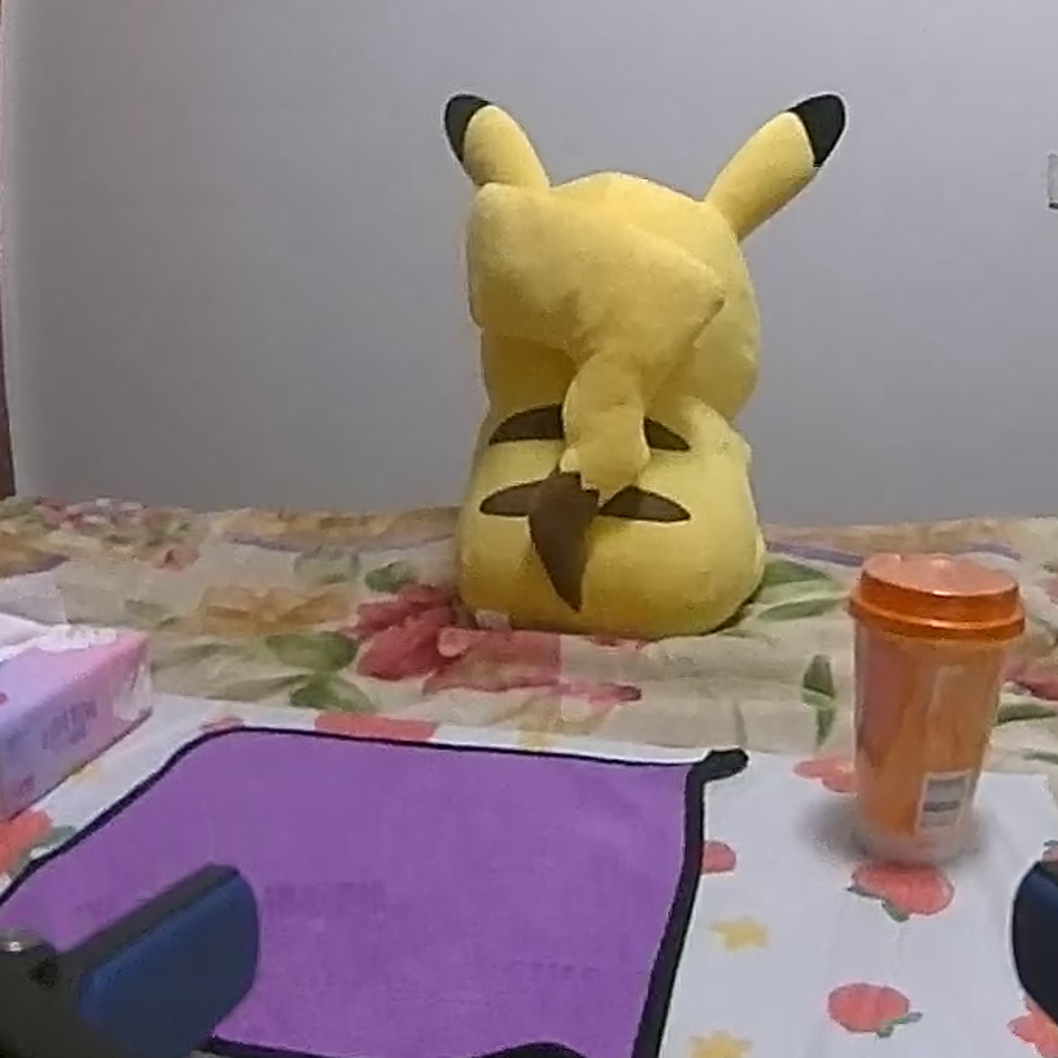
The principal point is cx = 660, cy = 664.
Question: What is the position of the orange cup in meters, measured from the camera along the axes x right, y down, z forward?
Answer: (0.126, 0.053, 0.498)

